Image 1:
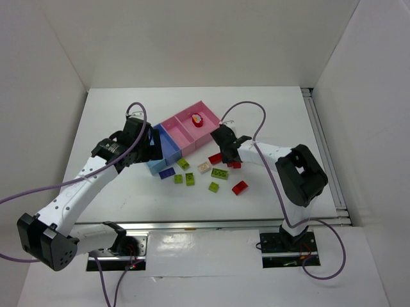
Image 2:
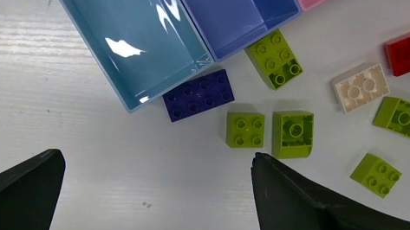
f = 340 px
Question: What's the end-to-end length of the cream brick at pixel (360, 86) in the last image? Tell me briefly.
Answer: About 5.1 cm.

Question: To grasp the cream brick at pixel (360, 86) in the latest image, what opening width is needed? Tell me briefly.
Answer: Approximately 3.4 cm.

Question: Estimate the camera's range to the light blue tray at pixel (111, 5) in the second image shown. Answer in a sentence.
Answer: It's about 30.2 cm away.

